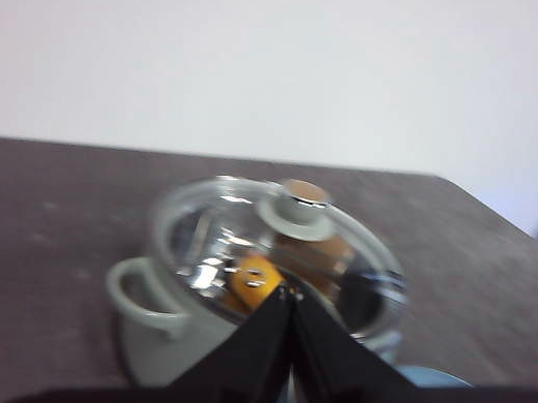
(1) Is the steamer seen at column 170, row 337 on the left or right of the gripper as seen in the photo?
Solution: left
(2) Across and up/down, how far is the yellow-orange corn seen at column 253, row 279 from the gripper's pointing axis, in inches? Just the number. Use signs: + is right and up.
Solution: [-1.1, -4.5]
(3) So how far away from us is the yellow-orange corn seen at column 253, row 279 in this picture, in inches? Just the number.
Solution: 14.4
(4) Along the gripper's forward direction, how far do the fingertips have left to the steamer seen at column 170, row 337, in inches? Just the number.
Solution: 6.6
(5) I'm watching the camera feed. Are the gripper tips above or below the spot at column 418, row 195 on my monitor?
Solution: below
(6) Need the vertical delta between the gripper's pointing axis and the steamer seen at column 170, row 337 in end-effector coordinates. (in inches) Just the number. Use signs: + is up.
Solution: -5.5
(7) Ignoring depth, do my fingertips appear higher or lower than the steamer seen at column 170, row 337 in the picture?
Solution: higher
